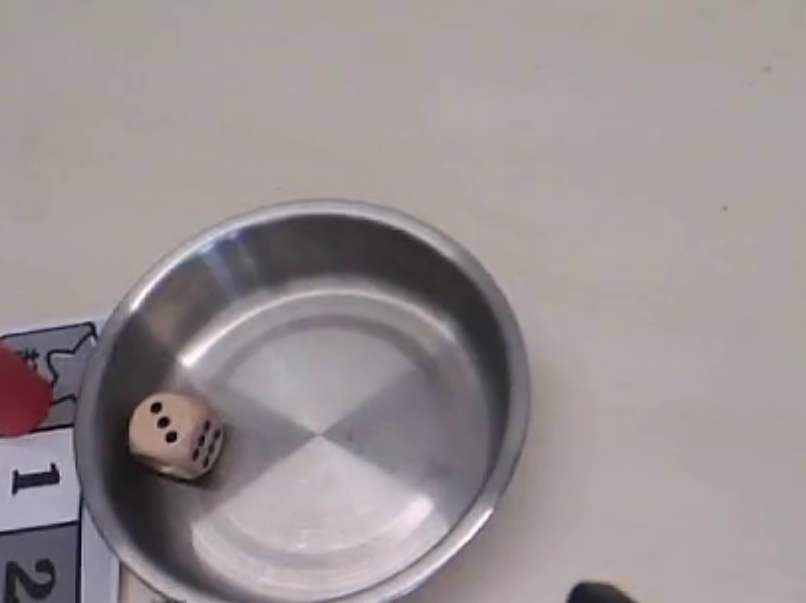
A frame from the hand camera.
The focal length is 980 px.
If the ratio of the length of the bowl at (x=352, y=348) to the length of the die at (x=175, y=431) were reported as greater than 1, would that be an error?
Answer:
no
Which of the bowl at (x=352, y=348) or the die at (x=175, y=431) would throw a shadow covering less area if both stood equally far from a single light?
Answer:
the die
